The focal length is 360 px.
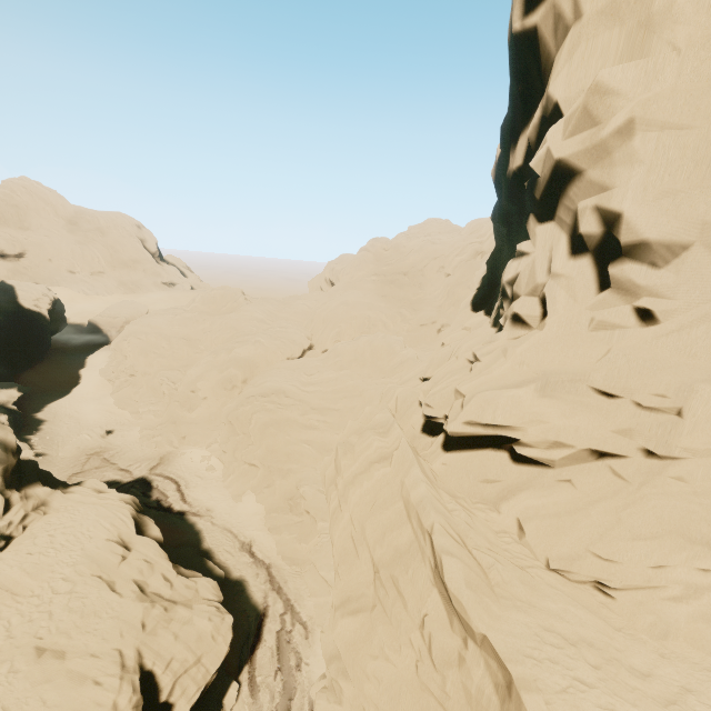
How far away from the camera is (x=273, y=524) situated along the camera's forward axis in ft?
94.8

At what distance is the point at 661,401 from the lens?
8234mm

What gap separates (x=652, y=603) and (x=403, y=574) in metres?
5.69

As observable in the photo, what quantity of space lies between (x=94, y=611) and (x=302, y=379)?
22211 millimetres

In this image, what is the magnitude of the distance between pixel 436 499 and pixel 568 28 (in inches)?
462

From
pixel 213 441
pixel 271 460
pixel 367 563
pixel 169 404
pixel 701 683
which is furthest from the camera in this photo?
pixel 169 404

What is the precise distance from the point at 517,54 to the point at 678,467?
1127 cm

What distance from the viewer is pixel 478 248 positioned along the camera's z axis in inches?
1639

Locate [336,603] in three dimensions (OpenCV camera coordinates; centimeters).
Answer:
(-66, 841, 1204)

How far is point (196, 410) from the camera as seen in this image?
136 ft

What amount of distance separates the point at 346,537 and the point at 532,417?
7686 millimetres

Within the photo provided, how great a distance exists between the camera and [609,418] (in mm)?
8953

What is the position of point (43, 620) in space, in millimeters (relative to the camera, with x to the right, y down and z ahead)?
(-13696, 11646, 15625)

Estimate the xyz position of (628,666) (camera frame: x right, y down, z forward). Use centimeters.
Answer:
(532, 606, 693)

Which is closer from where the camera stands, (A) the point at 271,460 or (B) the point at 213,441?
(A) the point at 271,460

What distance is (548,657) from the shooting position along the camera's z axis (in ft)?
21.6

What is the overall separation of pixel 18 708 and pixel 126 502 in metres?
13.0

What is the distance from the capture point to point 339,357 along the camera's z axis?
119ft

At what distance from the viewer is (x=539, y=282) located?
32.9 feet

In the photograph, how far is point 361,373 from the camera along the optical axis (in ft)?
112

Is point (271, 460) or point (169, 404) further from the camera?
point (169, 404)

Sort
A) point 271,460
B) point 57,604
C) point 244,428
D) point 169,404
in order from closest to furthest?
point 57,604, point 271,460, point 244,428, point 169,404
